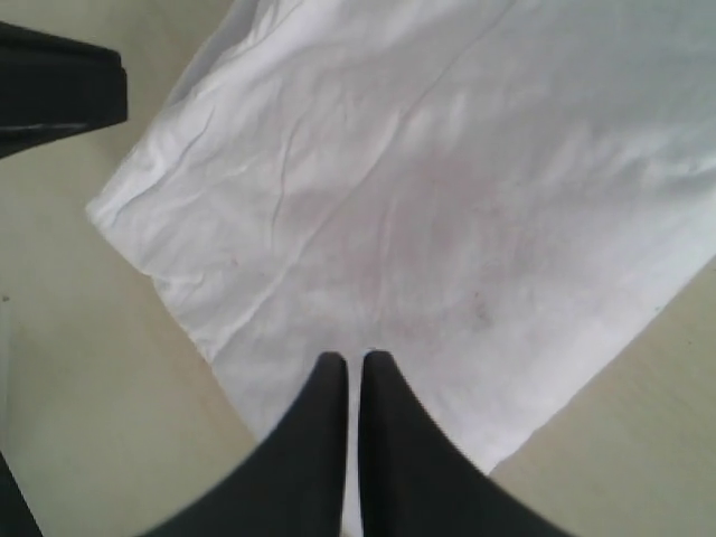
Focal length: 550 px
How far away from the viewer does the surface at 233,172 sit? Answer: ~317 millimetres
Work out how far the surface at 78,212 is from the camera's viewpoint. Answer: ~382 millimetres
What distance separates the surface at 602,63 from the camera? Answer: ~223 millimetres
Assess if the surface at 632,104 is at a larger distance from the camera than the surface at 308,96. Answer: No
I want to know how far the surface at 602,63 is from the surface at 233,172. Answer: ~196 millimetres
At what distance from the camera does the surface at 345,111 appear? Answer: ~281 millimetres
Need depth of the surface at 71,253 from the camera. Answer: ~385 millimetres
